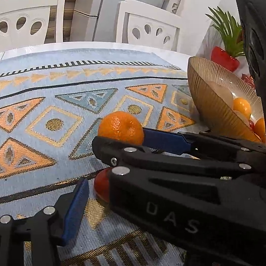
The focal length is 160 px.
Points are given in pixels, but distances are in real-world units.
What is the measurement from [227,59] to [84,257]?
31.86 inches

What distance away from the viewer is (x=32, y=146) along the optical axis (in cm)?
12.4

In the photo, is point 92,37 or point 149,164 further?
point 92,37

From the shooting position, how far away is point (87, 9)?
779 millimetres

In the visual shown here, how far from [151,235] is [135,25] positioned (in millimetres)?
663

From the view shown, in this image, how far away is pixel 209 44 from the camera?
2.184 feet

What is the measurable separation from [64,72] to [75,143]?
0.14m

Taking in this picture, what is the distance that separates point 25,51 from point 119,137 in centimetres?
34.9

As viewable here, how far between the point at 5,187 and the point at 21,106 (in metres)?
0.10

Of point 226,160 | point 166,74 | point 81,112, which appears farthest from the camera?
point 166,74

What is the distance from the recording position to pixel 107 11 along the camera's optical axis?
0.79 meters

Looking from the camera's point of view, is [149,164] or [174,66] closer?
[149,164]

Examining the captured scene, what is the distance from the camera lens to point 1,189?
0.09m

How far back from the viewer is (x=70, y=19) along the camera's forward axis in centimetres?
115.4

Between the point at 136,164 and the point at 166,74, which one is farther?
the point at 166,74

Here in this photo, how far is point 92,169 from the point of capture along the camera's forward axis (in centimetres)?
13.0

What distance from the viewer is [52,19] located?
418 millimetres

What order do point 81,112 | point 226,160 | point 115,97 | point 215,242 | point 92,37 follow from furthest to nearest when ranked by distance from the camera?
point 92,37 → point 115,97 → point 81,112 → point 226,160 → point 215,242

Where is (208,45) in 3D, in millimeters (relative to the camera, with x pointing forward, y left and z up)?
(669, -405, 468)

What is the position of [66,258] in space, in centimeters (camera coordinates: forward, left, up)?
(7.5, 4.5, -8.7)

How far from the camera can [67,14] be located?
1102 millimetres

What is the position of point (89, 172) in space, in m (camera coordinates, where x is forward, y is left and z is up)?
(0.128, 0.037, -0.034)

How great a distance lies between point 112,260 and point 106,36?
1153 millimetres
